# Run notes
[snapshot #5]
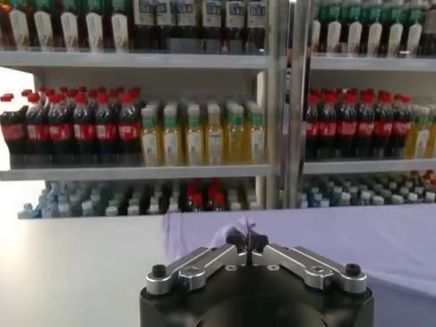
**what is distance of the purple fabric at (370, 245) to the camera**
39.0 centimetres

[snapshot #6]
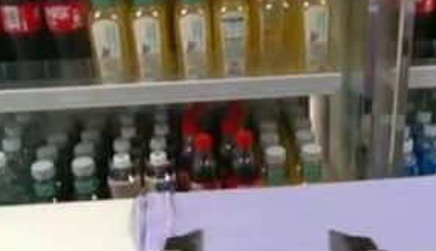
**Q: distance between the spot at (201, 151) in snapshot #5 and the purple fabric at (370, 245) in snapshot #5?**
68.0 centimetres

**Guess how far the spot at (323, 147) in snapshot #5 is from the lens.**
104.1 centimetres

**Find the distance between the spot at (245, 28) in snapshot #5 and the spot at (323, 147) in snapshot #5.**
49.0 centimetres

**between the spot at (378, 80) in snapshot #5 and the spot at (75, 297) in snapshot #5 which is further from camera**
The spot at (378, 80) in snapshot #5

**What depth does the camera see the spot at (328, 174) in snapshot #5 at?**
128.3 centimetres

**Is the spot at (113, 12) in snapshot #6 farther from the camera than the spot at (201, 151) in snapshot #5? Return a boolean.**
False

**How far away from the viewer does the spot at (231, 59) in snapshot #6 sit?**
88.9 centimetres

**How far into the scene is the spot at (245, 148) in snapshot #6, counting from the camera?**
94.1 centimetres

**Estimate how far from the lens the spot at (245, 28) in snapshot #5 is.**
95.9 centimetres

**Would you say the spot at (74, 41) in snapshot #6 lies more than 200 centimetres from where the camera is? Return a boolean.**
False

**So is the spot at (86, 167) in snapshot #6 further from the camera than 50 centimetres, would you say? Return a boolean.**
True

